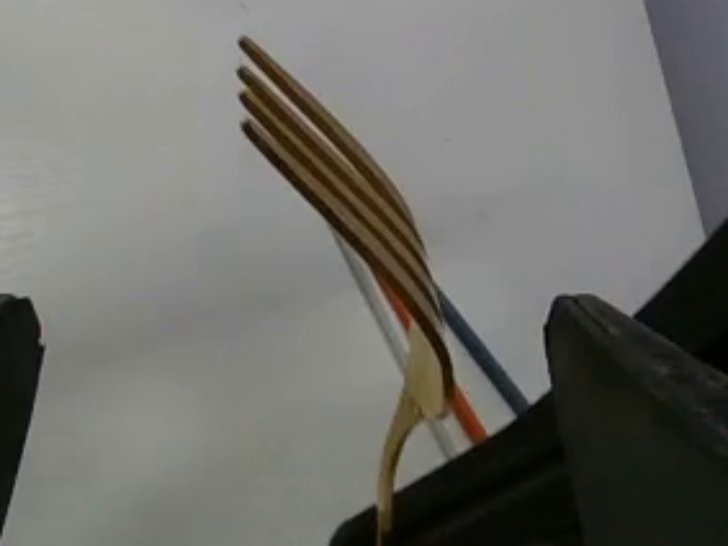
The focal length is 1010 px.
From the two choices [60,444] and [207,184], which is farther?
[207,184]

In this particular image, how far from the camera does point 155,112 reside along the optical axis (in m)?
0.354

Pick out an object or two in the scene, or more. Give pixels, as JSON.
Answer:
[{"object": "gold fork", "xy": [345, 176]}]

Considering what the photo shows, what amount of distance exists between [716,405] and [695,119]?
2.406ft

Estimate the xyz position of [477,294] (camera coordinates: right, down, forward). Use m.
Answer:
(0.054, 0.010, 0.494)

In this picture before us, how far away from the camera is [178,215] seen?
356mm

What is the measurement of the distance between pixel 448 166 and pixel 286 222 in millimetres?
122

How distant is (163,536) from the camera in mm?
330

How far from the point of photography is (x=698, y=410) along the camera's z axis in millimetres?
98

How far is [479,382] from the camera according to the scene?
19.03 inches

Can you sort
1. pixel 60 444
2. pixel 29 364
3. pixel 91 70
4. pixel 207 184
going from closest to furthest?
pixel 29 364 < pixel 60 444 < pixel 91 70 < pixel 207 184

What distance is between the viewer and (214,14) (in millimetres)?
384

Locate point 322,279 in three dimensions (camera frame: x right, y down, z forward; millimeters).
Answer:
(-17, 2, 408)

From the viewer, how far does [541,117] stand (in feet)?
1.878

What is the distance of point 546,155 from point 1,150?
13.50 inches

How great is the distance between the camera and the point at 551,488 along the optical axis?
19.8 centimetres

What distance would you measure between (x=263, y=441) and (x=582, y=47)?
0.372 m

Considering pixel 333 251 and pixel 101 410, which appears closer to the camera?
pixel 101 410
